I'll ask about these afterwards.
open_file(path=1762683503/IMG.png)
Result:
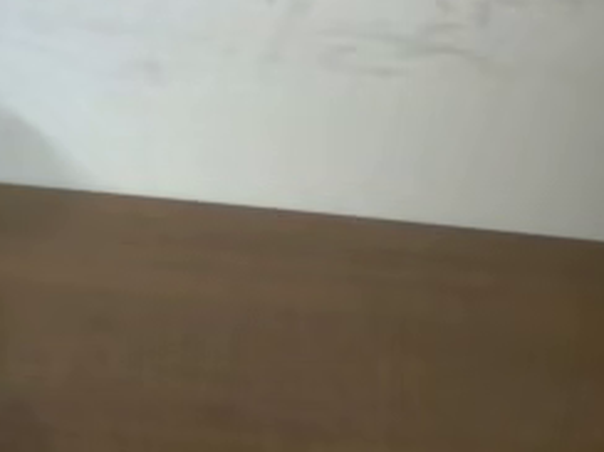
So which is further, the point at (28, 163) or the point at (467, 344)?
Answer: point at (28, 163)
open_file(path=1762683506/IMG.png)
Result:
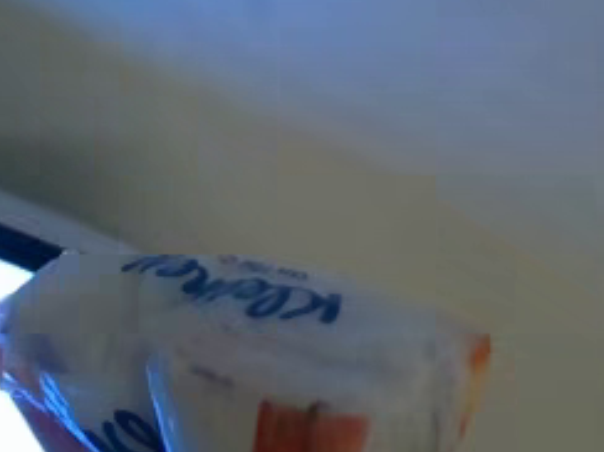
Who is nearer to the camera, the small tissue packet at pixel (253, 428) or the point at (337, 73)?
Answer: small tissue packet at pixel (253, 428)
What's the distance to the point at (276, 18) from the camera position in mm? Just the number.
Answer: 164
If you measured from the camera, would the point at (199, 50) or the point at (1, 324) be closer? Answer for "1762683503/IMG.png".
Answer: point at (1, 324)
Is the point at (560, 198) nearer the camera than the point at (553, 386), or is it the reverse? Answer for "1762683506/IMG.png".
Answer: point at (560, 198)
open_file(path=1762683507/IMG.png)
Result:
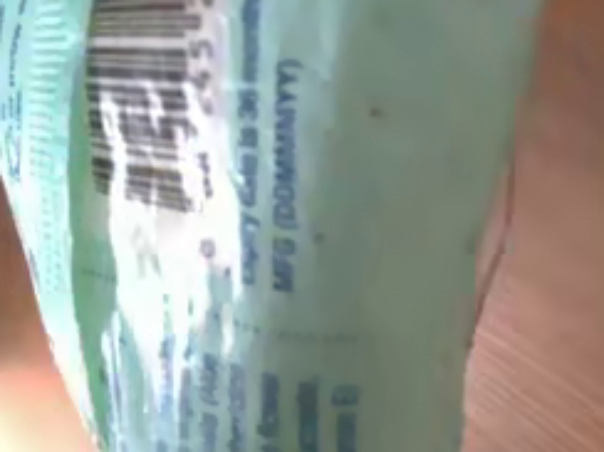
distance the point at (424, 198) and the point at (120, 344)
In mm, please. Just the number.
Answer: 32
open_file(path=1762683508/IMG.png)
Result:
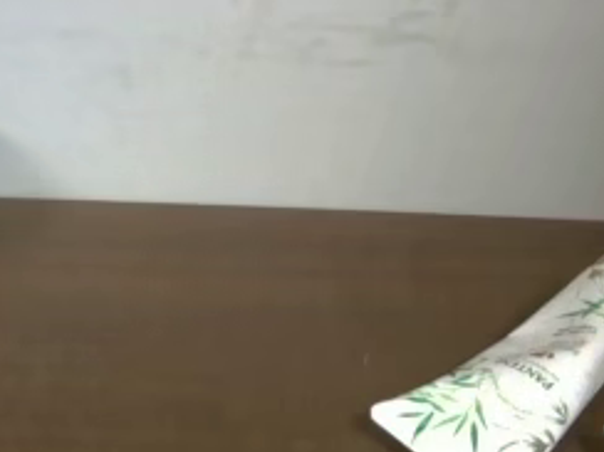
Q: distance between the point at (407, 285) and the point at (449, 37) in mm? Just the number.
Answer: 187
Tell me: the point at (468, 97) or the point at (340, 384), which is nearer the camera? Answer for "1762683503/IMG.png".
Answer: point at (340, 384)
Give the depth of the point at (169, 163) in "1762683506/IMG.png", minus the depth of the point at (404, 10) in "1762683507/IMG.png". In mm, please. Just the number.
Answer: 132
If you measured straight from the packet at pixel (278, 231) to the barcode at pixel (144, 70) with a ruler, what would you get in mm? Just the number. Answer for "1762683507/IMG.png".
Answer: 21
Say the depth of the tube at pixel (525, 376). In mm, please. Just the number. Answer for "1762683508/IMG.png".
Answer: 383
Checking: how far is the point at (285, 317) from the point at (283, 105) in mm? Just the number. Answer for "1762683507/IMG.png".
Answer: 16
